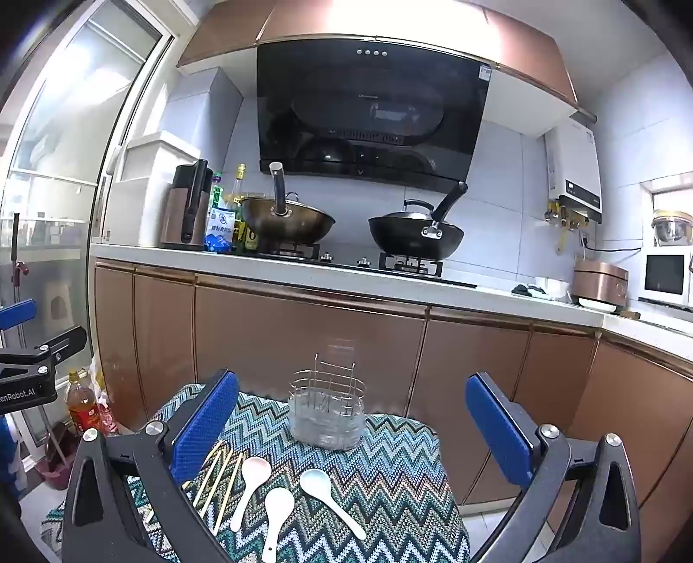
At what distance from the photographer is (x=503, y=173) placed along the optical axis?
105.8 centimetres

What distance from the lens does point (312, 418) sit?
455 mm

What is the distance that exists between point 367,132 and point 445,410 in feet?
2.877

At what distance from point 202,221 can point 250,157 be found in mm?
606

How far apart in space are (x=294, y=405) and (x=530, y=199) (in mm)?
1355

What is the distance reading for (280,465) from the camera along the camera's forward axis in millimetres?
393

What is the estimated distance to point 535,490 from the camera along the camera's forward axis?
4.4 cm

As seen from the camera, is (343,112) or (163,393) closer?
(163,393)

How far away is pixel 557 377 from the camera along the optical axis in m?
0.584

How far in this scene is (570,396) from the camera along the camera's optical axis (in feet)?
1.930

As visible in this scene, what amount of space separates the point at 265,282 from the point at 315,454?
1.251ft

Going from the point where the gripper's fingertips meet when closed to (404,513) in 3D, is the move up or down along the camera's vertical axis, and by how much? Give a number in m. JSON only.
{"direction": "down", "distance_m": 0.305}

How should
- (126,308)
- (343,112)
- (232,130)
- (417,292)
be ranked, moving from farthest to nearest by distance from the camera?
(232,130) > (343,112) > (126,308) > (417,292)

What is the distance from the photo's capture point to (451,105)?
0.755 metres

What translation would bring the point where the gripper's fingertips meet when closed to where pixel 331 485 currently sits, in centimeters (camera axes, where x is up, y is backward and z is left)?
(-28.3, -23.4, 3.6)

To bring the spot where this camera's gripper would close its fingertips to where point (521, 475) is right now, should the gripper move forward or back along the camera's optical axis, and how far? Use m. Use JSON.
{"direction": "back", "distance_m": 0.070}

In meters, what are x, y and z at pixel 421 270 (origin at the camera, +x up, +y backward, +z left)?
(0.078, -0.845, -0.223)

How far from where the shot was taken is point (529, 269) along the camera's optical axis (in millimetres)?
1104

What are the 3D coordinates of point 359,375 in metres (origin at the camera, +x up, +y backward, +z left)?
(-0.187, -0.602, -0.015)

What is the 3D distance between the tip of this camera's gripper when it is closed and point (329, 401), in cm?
36.2

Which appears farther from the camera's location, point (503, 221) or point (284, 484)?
point (503, 221)

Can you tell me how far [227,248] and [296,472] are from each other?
2.445ft

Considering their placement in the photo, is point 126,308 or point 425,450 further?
point 126,308

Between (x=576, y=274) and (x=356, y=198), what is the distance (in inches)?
44.18

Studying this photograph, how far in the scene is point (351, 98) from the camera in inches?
28.92

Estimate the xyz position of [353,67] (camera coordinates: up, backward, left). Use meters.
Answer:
(0.804, -0.692, -0.003)

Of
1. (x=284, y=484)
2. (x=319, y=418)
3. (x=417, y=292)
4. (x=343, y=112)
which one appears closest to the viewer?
(x=284, y=484)
